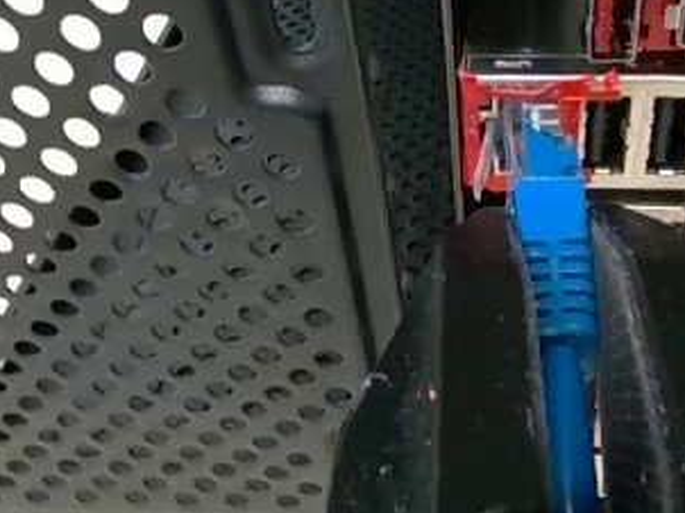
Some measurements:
How much distance separates the camera from the red-framed port at pixel (531,114)?
11.8 cm
How far from the spot at (239,262) is the spot at (225,200)?
1.4 cm
